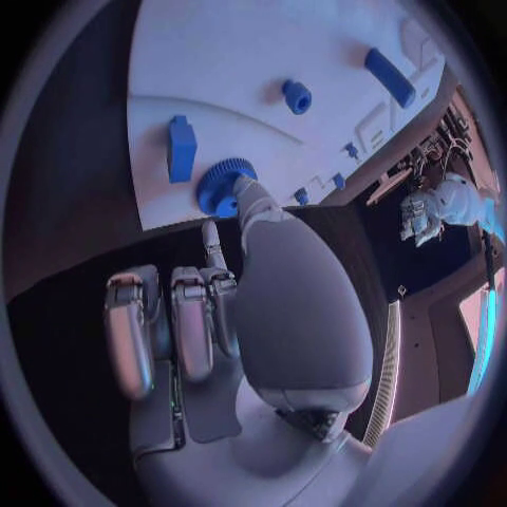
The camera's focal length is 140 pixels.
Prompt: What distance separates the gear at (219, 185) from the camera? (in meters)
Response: Approx. 0.115 m.

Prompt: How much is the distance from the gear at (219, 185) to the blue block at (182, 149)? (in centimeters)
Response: Approx. 5.9 cm.

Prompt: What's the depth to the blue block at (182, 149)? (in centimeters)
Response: Approx. 5.7 cm.

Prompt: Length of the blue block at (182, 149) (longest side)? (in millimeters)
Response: Approx. 33 mm.

